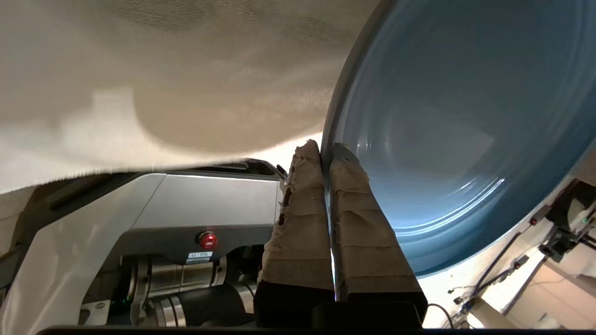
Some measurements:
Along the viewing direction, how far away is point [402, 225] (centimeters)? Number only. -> 20.1
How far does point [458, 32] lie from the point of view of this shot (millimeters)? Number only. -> 154
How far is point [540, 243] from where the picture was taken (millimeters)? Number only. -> 2558
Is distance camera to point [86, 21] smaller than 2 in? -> No.
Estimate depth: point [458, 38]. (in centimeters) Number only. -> 15.6
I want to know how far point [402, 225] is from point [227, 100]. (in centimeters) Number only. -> 13.8
